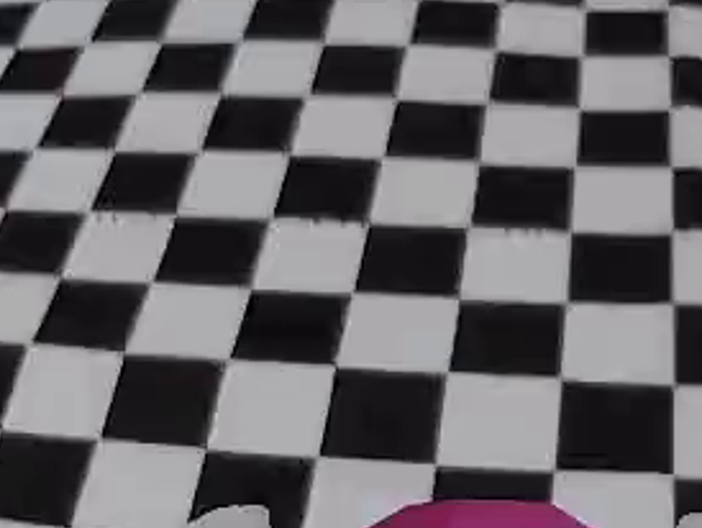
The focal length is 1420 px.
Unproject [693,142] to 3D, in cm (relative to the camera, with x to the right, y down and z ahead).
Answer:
(7.2, -2.6, 29.3)

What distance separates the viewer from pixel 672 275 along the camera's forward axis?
0.265 m

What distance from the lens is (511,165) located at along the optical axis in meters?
0.293

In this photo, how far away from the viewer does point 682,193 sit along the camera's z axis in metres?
0.282

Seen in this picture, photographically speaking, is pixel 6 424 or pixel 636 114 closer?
pixel 6 424

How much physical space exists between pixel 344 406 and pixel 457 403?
20 millimetres

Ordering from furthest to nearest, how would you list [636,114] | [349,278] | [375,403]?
[636,114] > [349,278] > [375,403]

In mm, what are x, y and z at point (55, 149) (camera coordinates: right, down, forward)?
(-68, -26, 309)

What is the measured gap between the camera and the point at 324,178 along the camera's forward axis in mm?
294

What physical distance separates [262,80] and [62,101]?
4.8 centimetres

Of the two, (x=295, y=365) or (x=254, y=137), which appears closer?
(x=295, y=365)

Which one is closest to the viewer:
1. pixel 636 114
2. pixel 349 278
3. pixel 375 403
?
pixel 375 403

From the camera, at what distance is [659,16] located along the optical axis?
0.329 metres

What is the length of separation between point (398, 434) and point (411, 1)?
13.5 cm

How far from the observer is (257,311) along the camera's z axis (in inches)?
10.52

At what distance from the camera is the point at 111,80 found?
326 millimetres

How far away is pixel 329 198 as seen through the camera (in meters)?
0.289

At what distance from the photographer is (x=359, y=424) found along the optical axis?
24.5 centimetres

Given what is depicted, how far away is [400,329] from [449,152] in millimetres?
52

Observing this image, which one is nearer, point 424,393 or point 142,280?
point 424,393

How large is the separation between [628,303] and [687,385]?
0.022m

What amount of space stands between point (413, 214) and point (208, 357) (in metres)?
0.054

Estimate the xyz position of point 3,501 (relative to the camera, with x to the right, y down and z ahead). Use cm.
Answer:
(-6.3, 4.1, 23.8)
